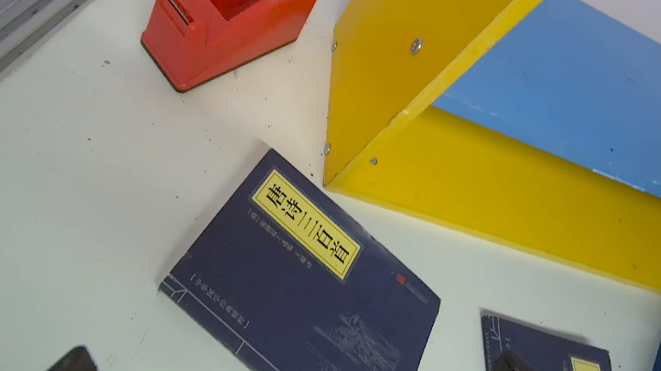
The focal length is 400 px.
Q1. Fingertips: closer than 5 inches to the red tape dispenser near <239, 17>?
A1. No.

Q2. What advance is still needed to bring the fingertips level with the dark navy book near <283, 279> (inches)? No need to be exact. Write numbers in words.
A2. Six inches.

